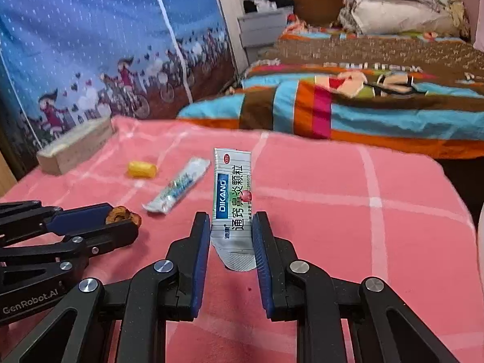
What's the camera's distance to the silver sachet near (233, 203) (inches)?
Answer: Looks like 5.1 inches.
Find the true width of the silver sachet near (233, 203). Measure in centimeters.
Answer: My estimate is 2.1 centimeters.
